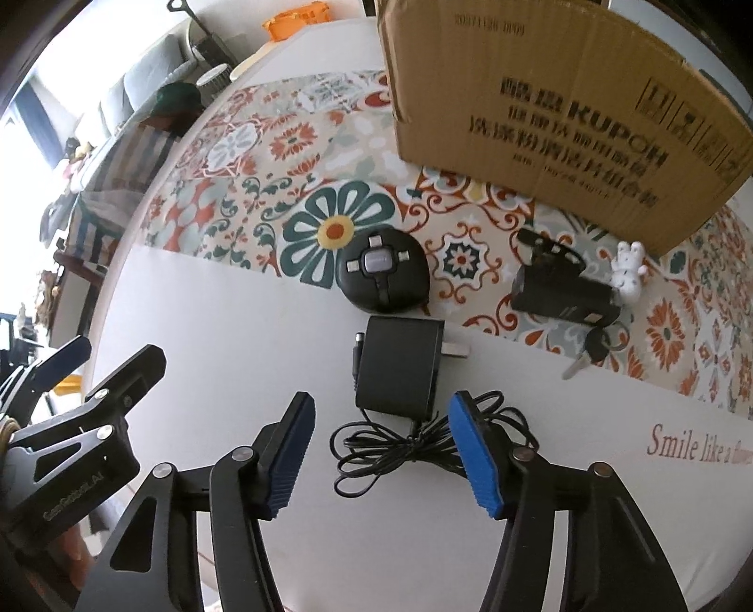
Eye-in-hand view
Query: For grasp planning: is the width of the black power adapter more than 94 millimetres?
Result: No
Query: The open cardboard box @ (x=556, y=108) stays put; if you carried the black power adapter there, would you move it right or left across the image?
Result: Right
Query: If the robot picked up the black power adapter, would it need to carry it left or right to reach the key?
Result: Right
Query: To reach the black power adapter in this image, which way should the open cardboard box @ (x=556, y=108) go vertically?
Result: Down
